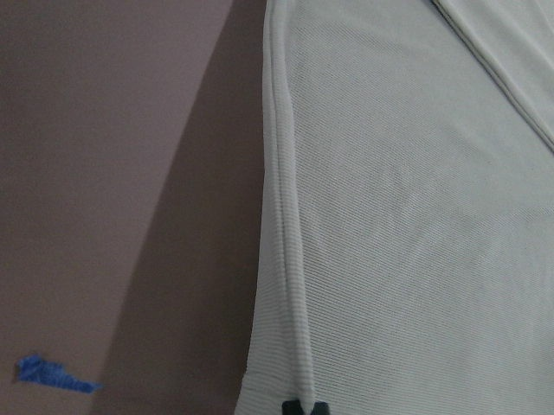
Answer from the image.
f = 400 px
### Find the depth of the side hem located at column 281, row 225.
approximately 19.2 cm

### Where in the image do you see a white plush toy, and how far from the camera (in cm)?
I'd need a view that shows the white plush toy, and this one doesn't.

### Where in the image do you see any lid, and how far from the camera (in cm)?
I don't see any lid in this image.

